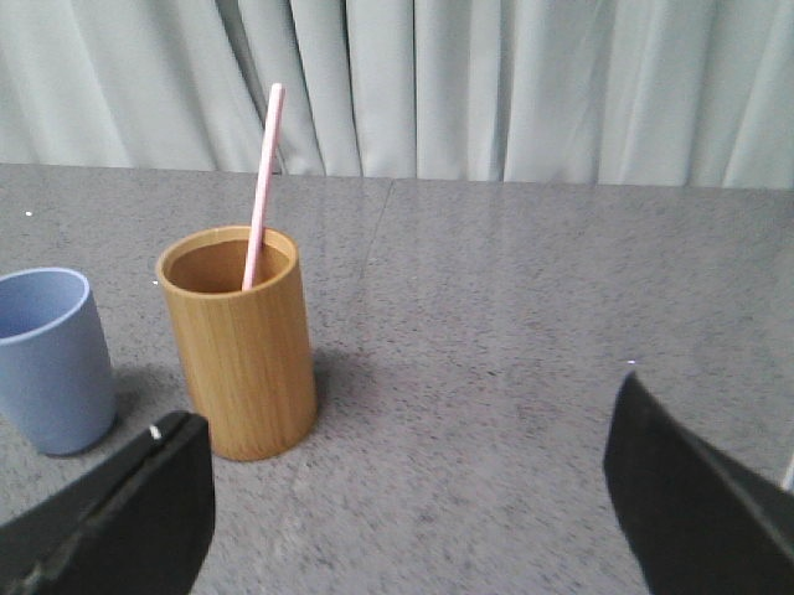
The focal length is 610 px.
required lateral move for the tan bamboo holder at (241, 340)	Left
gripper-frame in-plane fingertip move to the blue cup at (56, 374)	Left: 20.4 centimeters; down: 10.8 centimeters
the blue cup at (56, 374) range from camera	36.6 centimeters
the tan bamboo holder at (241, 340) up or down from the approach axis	Down
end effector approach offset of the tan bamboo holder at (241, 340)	21.4 centimeters
